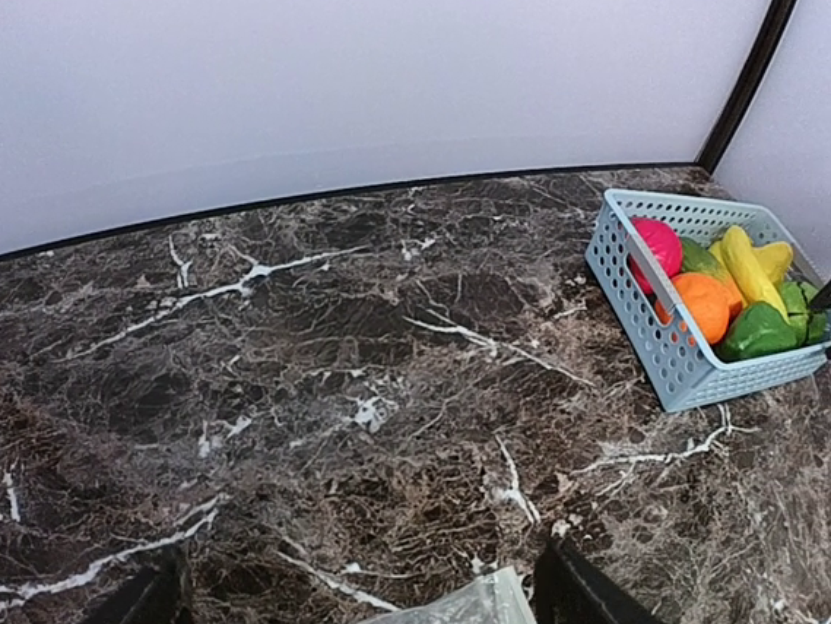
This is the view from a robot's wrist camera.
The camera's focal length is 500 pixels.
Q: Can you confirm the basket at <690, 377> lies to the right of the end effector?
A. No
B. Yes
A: B.
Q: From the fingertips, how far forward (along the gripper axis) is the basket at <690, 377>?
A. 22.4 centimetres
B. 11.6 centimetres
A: A.
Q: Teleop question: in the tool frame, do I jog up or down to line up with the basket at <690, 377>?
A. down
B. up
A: A.
